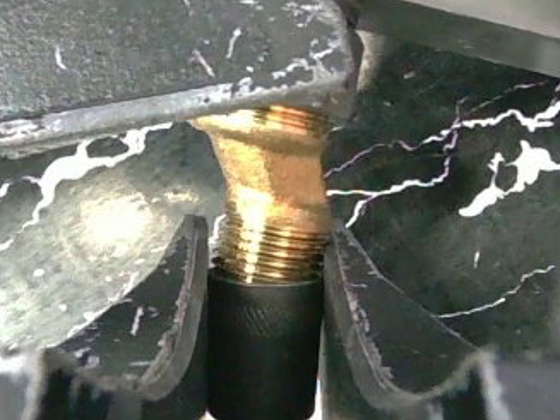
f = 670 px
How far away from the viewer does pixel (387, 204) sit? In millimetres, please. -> 182 mm
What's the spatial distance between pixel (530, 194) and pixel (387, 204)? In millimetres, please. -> 36 mm
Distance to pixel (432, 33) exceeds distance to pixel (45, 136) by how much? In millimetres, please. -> 28 mm
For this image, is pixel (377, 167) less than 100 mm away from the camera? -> no
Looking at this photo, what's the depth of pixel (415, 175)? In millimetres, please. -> 179 mm
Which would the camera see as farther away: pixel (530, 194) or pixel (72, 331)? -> pixel (72, 331)
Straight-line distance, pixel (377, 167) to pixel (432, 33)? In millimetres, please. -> 70 mm
